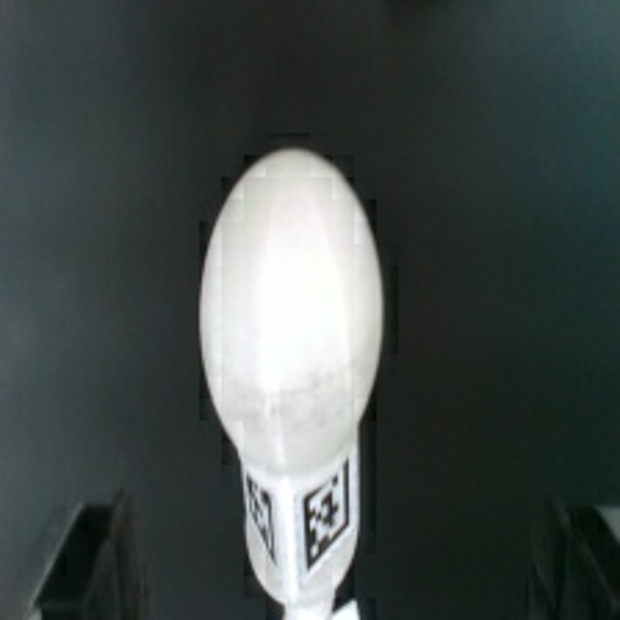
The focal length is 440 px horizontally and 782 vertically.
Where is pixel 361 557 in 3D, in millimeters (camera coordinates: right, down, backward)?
(24, 72, -220)

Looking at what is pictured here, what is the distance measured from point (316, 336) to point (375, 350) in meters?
0.023

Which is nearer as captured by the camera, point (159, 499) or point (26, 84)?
point (26, 84)

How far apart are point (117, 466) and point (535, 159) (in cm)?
19.6

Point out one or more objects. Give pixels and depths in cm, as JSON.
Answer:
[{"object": "bulb", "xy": [292, 278], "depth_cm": 12.4}]

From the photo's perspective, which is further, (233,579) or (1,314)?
(233,579)

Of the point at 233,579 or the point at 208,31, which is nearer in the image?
the point at 208,31

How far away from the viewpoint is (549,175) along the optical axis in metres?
0.204

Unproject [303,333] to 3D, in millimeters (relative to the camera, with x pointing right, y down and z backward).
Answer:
(-3, 5, -124)

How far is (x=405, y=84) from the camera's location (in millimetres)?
175

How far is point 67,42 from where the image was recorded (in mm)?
141

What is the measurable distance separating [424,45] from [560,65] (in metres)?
0.067

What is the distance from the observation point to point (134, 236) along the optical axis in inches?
6.29

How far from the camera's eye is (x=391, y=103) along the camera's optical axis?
0.176m

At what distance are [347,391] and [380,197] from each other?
6.9 cm

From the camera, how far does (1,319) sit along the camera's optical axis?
15.4cm

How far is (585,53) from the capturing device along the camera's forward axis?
0.196m

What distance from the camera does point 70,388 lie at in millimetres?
165
